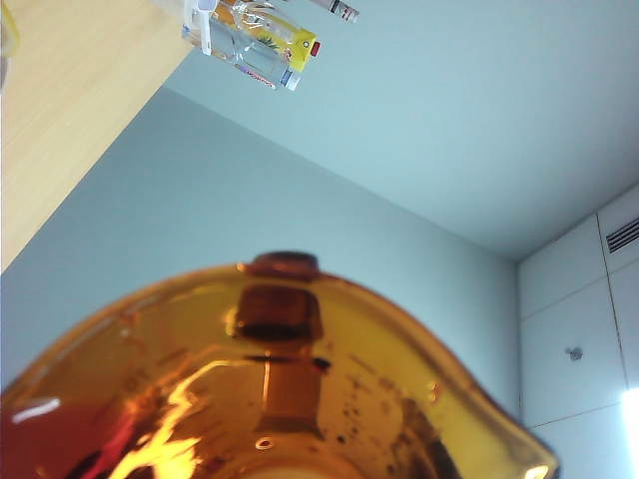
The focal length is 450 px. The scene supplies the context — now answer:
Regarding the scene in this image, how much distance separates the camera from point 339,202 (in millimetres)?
2575

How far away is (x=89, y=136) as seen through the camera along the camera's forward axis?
687mm

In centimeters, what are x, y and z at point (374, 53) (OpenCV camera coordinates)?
(22.8, -84.8, 209.1)

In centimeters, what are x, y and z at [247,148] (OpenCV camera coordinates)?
(-43.2, -49.8, 251.2)

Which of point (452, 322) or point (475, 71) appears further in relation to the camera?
point (452, 322)

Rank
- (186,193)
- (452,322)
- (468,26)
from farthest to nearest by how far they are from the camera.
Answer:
(452,322) > (186,193) > (468,26)

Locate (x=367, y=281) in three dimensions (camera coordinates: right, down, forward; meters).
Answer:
(0.222, 0.228, 2.358)

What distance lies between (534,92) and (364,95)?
77.4 cm

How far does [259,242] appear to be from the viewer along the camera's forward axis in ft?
7.25

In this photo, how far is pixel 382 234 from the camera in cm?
257.1

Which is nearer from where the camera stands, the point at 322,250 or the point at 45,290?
the point at 45,290

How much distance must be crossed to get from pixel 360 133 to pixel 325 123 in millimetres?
195

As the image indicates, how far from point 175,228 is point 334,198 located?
0.92 metres

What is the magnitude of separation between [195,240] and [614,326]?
192.3cm

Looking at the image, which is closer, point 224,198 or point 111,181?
point 111,181

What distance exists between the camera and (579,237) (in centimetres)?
250.0

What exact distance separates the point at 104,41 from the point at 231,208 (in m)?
1.68

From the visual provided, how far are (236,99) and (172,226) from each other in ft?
2.72

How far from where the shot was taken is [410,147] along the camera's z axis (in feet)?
7.93

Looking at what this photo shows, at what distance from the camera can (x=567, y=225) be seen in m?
2.56

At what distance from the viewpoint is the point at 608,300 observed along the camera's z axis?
2136 millimetres

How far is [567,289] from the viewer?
2401 mm

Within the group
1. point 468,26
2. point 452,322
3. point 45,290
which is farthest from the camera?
point 452,322
